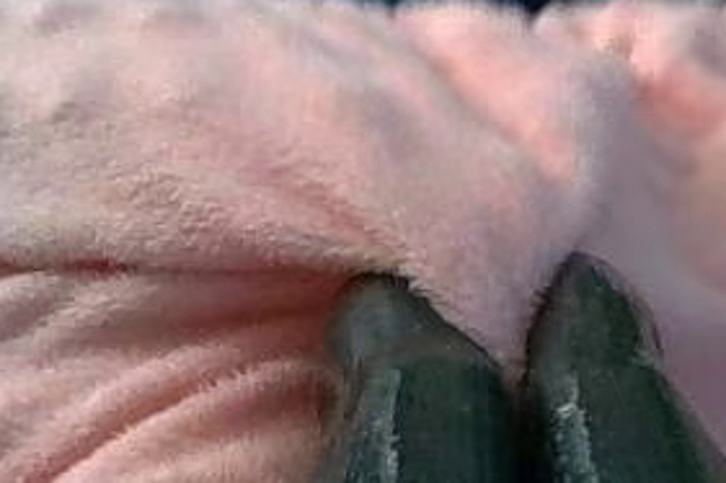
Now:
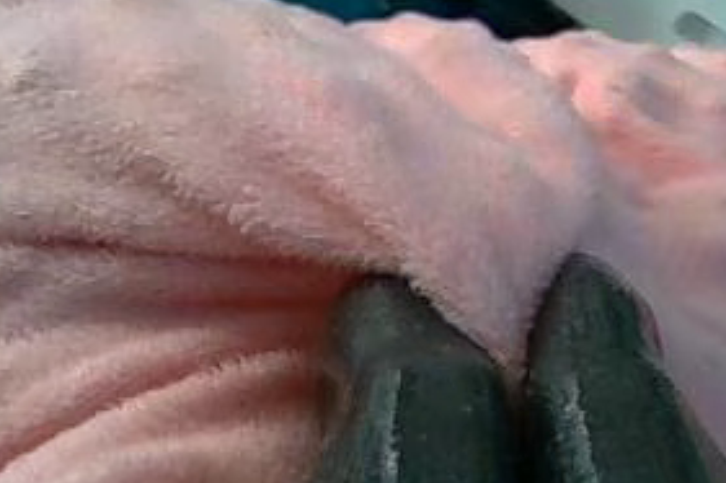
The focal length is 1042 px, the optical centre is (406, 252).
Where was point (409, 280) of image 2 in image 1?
moved
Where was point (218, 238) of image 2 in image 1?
moved
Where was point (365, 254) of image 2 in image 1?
moved
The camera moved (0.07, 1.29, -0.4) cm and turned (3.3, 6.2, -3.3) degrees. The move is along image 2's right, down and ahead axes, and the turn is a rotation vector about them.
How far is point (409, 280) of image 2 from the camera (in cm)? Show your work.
Match in image 1: it moved, so can't triangulate
Depth ≈ 9.5 cm
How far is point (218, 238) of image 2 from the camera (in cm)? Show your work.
Match in image 1: it moved, so can't triangulate
Depth ≈ 10.6 cm
